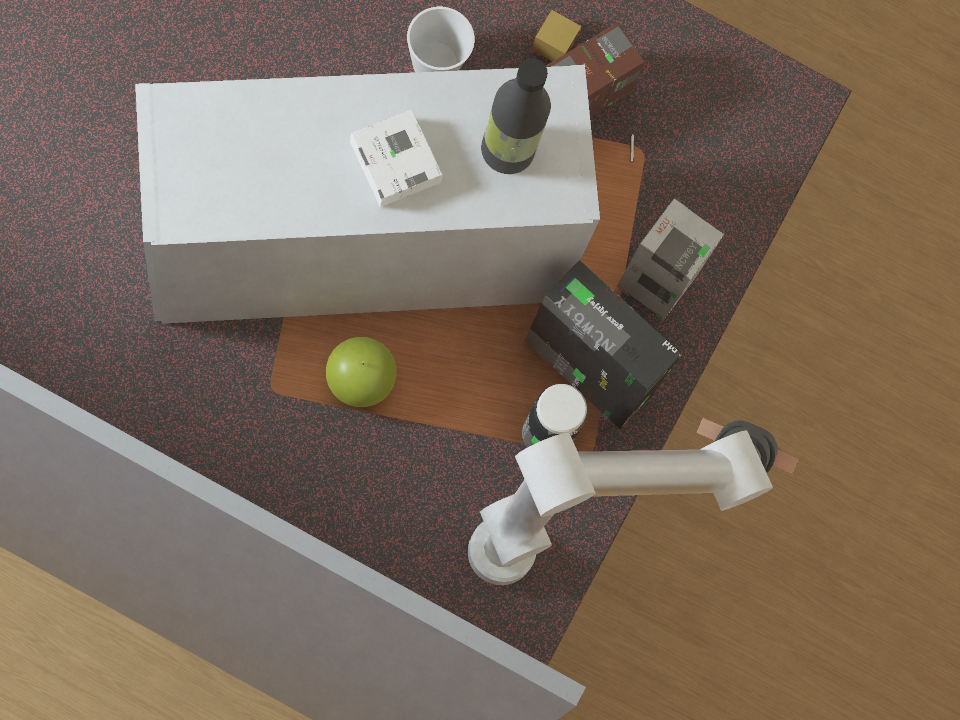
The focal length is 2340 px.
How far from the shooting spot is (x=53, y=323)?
281.2cm

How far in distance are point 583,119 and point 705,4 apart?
131.6 centimetres

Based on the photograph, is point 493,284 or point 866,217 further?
point 866,217

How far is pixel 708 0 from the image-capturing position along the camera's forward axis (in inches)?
151.45

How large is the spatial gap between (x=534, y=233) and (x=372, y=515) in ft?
1.406

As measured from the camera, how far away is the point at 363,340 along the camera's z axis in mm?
2776

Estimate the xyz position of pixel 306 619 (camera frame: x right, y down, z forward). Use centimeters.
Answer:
(-19.1, 28.5, 257.3)

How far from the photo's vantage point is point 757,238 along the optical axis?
2925mm

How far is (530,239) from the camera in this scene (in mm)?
2608

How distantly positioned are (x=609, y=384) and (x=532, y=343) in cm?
14.6

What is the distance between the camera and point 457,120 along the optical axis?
2.579m

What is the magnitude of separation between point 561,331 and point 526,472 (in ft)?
1.340

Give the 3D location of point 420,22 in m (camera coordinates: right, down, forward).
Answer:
(-0.073, -0.415, 2.882)

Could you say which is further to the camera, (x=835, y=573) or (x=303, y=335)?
(x=835, y=573)

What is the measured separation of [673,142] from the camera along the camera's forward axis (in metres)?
2.946

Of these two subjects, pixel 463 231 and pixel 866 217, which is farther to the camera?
pixel 866 217

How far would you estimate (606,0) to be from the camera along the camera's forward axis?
9.790 feet
